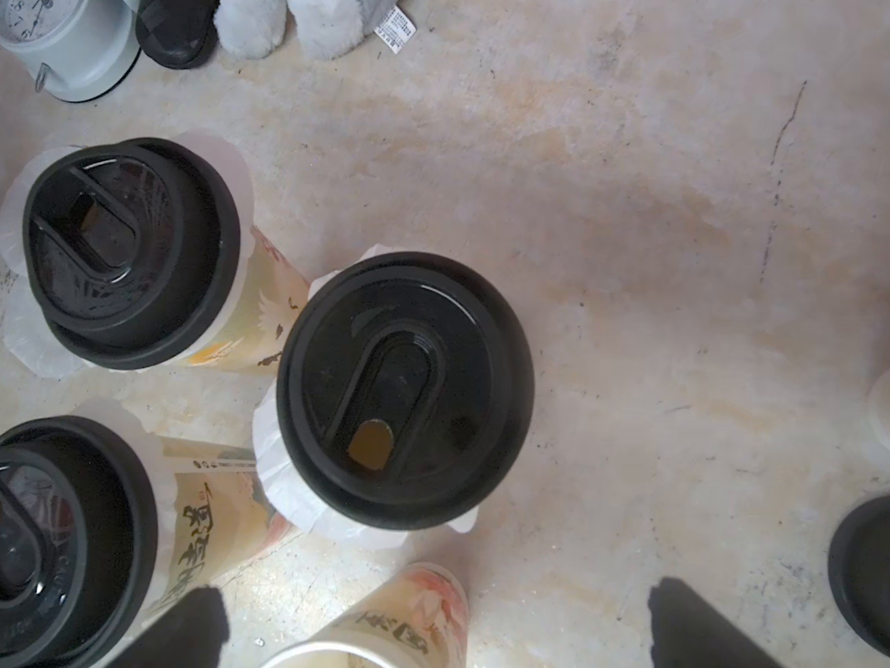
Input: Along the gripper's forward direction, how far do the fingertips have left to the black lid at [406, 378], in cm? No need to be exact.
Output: 7
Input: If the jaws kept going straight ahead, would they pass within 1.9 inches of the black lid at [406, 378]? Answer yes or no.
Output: yes
